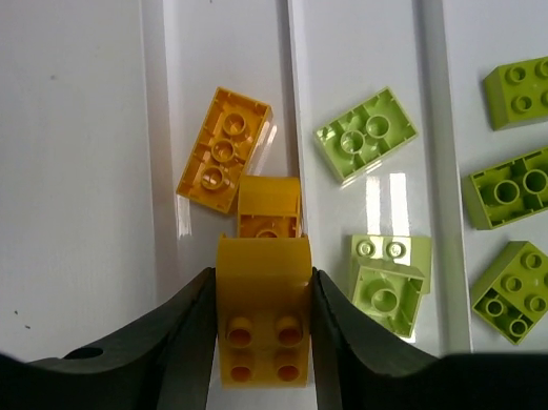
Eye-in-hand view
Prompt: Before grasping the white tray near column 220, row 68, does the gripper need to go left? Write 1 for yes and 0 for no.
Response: 1

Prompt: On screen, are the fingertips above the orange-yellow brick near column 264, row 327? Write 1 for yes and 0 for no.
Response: 1

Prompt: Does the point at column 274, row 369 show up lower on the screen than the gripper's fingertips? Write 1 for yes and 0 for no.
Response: 1

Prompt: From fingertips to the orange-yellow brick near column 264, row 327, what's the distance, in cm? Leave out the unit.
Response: 2

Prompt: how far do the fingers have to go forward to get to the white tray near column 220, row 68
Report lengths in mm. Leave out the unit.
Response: 154

